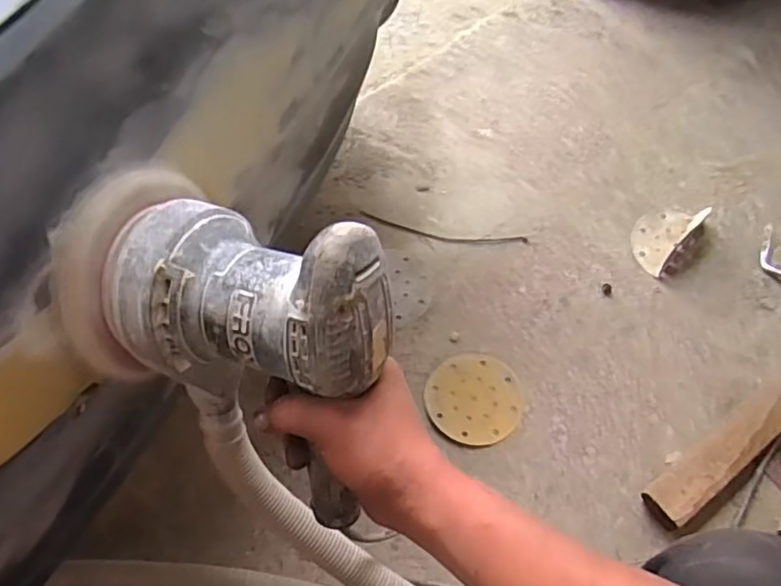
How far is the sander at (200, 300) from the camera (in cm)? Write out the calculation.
Edge pixels: (51, 253), (392, 334)
Actual size ≈ 23.0 cm
Size in the image = √((392 − 51)² + (334 − 253)²) = 350 px
Focal length ≈ 620 px
Distance = focal length × actual size ÷ size in the image = 620 × 23.0 ÷ 350 = 40.7 cm
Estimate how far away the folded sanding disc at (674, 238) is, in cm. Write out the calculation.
Edge pixels: (631, 232), (704, 232)
Actual size ≈ 11.9 cm
Size in the image = 704 − 631 = 73 px
Distance = focal length × actual size ÷ size in the image = 620 × 11.9 ÷ 73 = 101.1 cm
